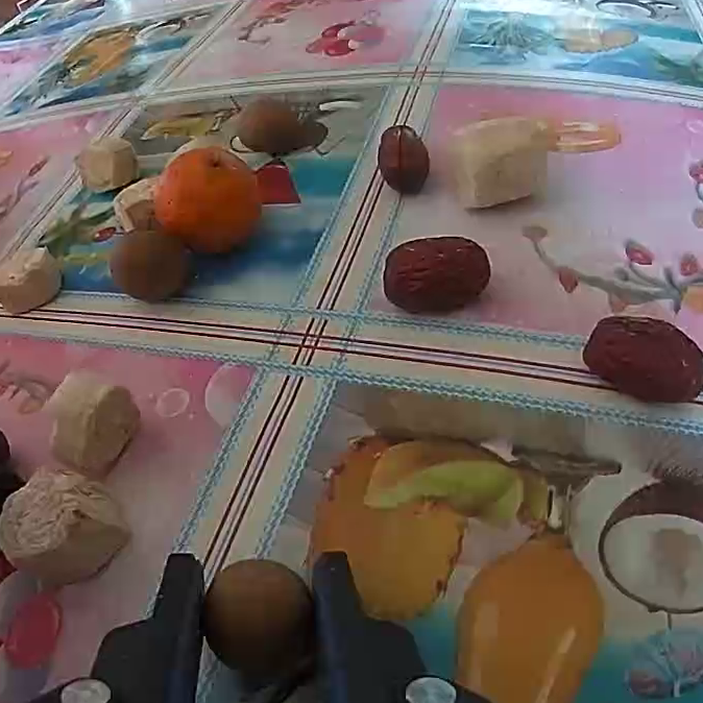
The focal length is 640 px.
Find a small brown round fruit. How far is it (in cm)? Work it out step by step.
Location: (261, 622)
Opposite edges: (220, 571), (297, 664)
Apparent size = sqrt((297 - 220)^2 + (664 - 571)^2) = 121 px
Real size ≈ 2.2 cm
Depth = focal length * real size / apparent size = 640 * 2.2 / 121 = 11.6 cm
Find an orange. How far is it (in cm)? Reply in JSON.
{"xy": [209, 202], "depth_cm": 18.2}
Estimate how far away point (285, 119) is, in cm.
22.0
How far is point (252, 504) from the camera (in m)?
0.145
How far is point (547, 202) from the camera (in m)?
0.176
